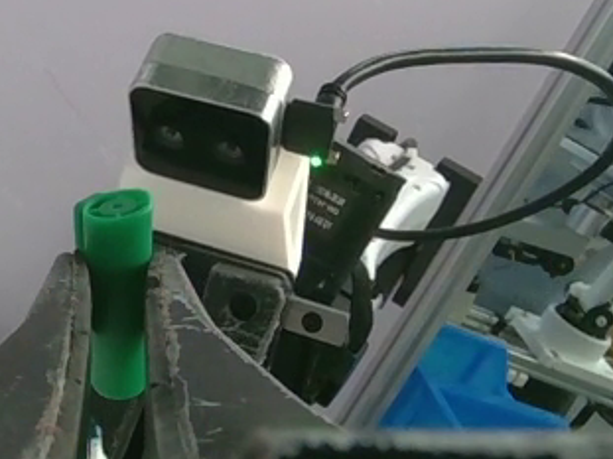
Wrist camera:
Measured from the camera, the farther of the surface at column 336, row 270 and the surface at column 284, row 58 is the surface at column 284, row 58.
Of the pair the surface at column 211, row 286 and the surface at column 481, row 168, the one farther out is the surface at column 481, row 168.
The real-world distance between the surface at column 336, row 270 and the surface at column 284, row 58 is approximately 49.7 centimetres.
